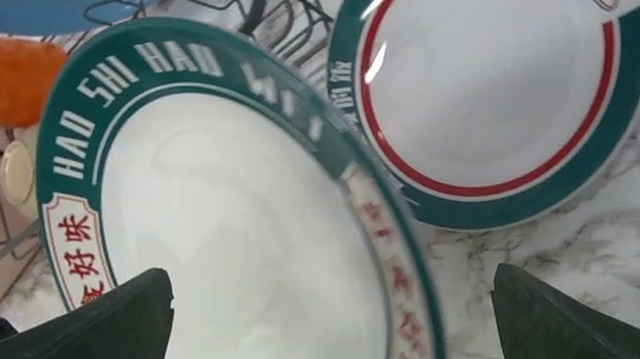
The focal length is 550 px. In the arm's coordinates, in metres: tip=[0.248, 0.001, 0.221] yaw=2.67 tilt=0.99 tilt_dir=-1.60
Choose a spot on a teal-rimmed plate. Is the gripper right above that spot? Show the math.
Teal-rimmed plate: at (193, 161)
Where the gripper would land: (369, 266)
Offset right in the picture ≈ -0.075 m
Offset up in the picture ≈ 0.036 m
Picture right, in the arm's axes = (cos(yaw), sin(yaw)) = (cos(2.67), sin(2.67)) = (-0.891, 0.454)
Picture up, in the arm's axes = (-sin(yaw), cos(yaw)) = (-0.454, -0.891)
Move = offset right · picture right + offset up · picture up = -0.075 · (-0.891, 0.454) + 0.036 · (-0.454, -0.891) = (0.050, -0.066) m
New position = tip + move = (0.248, 0.001) + (0.050, -0.066) = (0.298, -0.065) m
Distance to move = √(0.050² + (-0.066)²) = 0.083 m
Lined up (within 0.02 m)? 0.083 ≥ 0.02, so no
